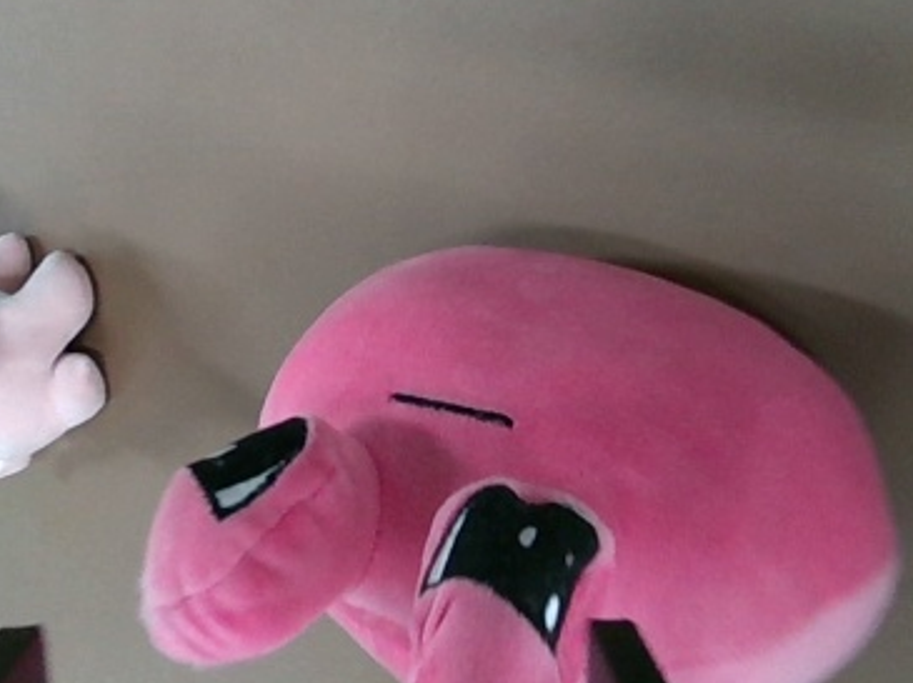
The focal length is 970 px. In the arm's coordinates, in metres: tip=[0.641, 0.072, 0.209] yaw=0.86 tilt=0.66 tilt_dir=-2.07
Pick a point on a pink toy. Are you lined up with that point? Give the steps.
Pink toy: at (511, 449)
Spot straight below the gripper: (431, 560)
Gap right in the picture ≈ -0.004 m
Gap up in the picture ≈ 0.010 m
Picture right, in the arm's axes = (cos(yaw), sin(yaw)) = (cos(0.86), sin(0.86)) = (0.652, 0.758)
Picture up, in the arm's axes = (-sin(yaw), cos(yaw)) = (-0.758, 0.652)
Move = gap right * picture right + gap up * picture up = -0.004 * (0.652, 0.758) + 0.010 * (-0.758, 0.652) = (-0.010, 0.003) m
Goal = tip + move = (0.641, 0.072) + (-0.010, 0.003) = (0.631, 0.075) m
Distance to move = sqrt((-0.010)^2 + 0.003^2) = 0.010 m
Lined up (within 0.02 m)? 0.010 < 0.02, so yes
